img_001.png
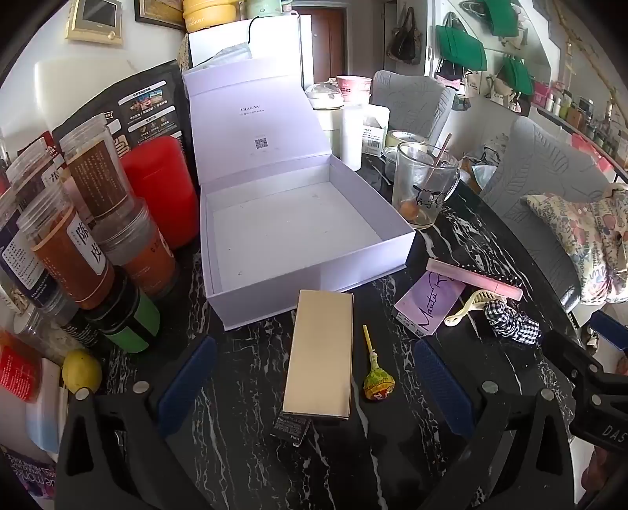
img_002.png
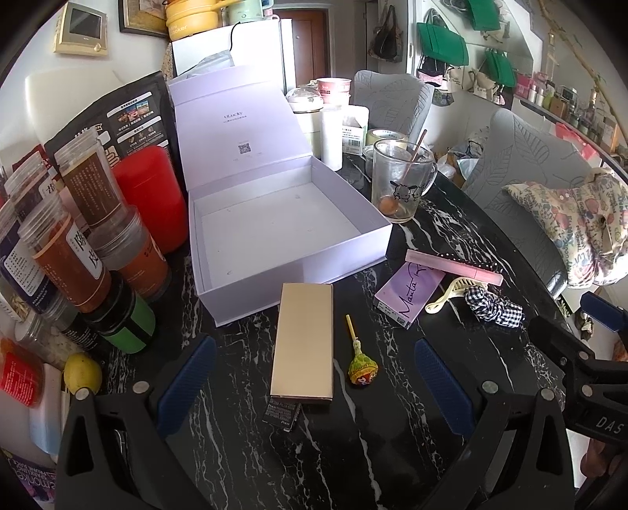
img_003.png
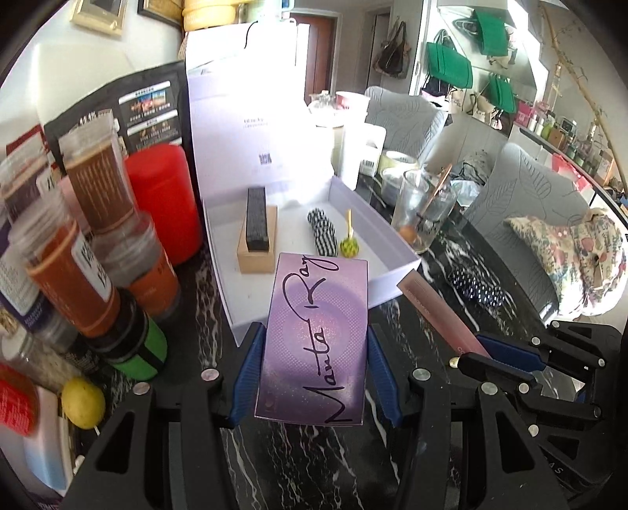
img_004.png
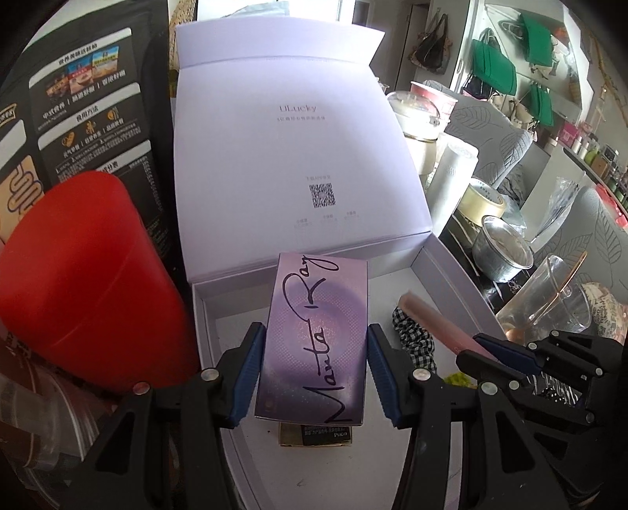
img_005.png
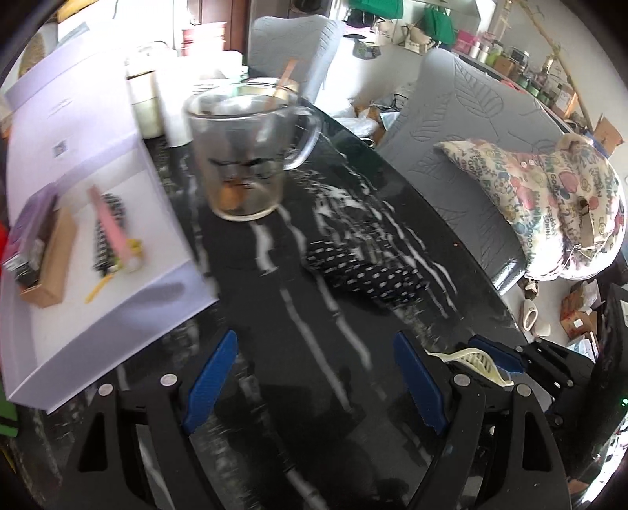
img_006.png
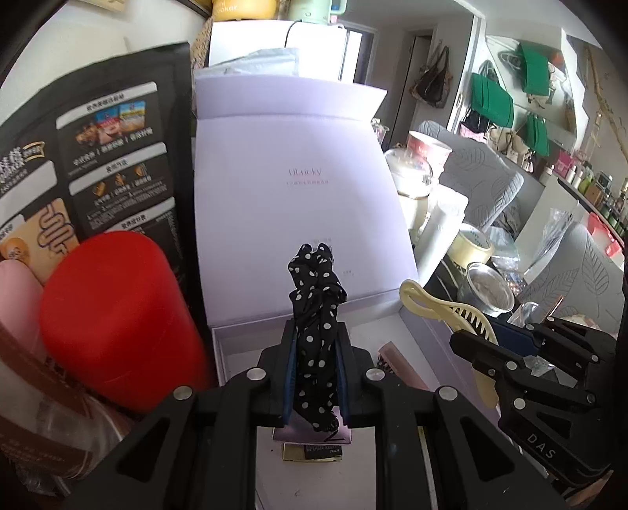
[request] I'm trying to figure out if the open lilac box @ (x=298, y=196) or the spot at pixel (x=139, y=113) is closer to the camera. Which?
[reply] spot at pixel (x=139, y=113)
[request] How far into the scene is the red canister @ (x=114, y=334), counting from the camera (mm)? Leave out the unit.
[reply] 79
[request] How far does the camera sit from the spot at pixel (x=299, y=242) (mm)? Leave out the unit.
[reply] 219
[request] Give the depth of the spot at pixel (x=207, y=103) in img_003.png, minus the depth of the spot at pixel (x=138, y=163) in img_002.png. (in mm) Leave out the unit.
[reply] 109
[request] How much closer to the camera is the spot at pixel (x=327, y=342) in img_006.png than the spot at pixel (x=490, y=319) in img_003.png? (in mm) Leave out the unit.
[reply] 172
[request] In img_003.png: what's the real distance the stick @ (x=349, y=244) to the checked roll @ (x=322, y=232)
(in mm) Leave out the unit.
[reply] 42
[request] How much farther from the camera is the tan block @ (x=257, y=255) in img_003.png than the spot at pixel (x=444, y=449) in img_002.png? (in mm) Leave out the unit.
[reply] 129
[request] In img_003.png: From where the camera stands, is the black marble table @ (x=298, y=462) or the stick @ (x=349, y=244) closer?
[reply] black marble table
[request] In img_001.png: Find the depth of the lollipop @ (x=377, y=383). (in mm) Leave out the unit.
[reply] 174
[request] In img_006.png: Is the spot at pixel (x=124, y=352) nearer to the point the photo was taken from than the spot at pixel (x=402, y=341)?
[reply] Yep
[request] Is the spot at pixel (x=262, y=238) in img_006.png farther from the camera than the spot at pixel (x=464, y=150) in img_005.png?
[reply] Nope
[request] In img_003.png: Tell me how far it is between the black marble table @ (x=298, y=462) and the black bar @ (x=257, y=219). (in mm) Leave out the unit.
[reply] 268
